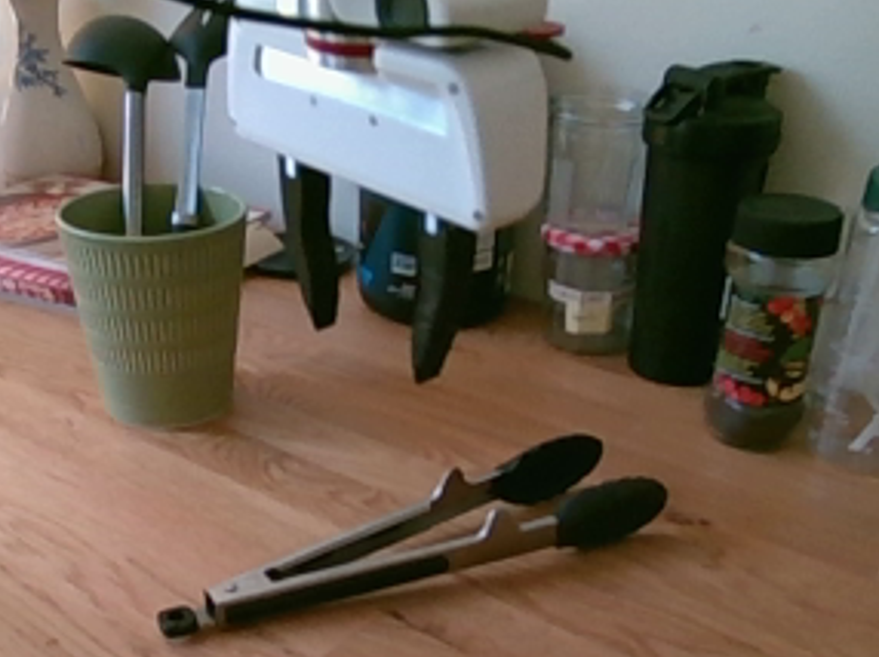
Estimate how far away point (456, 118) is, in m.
0.525
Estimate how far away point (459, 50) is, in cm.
50.7
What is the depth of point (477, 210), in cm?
53.9
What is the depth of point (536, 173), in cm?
54.3
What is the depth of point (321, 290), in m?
0.677
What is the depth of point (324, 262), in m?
0.670
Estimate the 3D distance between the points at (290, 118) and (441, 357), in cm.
14.4
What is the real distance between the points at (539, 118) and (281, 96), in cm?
15.1
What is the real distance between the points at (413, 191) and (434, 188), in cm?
1.6
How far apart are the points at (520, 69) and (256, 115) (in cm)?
17.2
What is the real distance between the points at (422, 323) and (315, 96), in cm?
12.3
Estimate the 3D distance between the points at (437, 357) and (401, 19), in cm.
17.6
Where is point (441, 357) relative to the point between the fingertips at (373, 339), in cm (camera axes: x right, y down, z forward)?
3.5, 1.4, -3.1
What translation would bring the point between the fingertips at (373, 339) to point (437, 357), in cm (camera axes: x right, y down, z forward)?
3.3, 1.4, -3.2
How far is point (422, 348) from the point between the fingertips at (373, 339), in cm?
5.3
